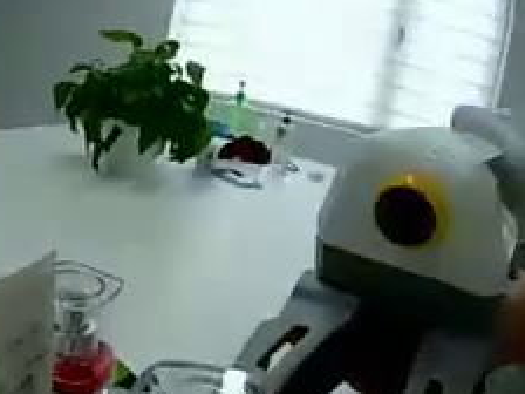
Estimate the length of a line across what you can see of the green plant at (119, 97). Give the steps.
Physical size ≈ 35.1 cm
Edges: (54, 103), (204, 91)
Size in the image = √((204 − 54)² + (103 − 91)²) = 150 px
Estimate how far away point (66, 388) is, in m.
0.204
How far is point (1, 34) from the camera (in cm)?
273.4
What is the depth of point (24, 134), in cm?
141.4
